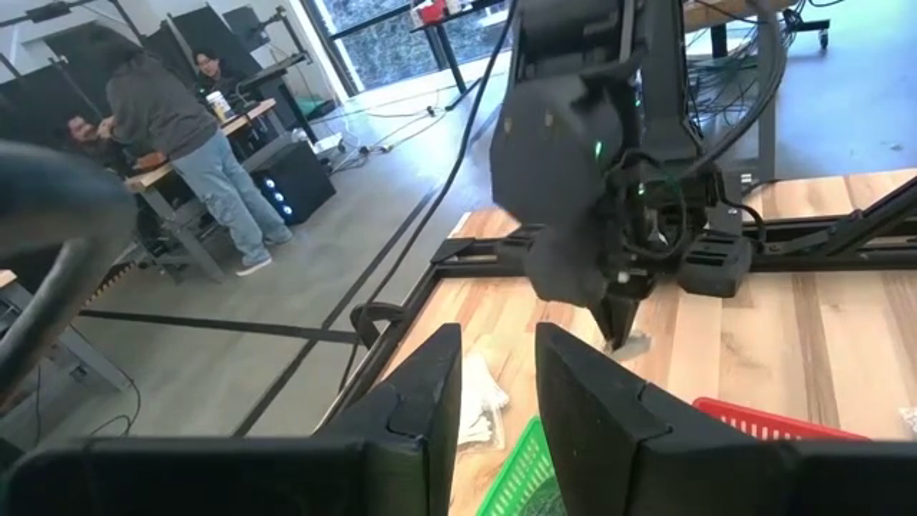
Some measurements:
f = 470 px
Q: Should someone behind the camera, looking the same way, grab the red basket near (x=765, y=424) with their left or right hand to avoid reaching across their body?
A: right
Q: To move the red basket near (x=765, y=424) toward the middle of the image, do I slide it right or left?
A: left
